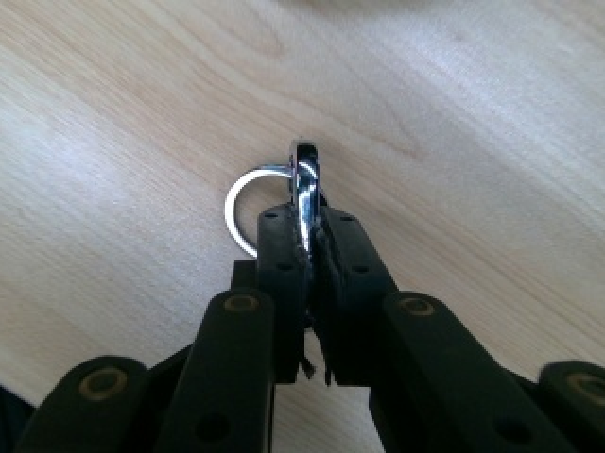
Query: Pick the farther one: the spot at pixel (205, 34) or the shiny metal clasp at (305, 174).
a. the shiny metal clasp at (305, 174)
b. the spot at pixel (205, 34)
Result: b
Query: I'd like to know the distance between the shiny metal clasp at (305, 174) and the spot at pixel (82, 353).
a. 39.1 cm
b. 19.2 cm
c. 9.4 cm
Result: c
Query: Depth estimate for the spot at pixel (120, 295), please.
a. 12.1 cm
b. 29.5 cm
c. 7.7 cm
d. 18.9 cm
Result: a
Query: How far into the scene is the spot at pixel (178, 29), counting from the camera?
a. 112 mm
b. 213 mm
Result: a
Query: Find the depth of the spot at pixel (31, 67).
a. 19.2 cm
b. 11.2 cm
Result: b
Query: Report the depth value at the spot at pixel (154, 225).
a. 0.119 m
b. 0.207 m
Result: a
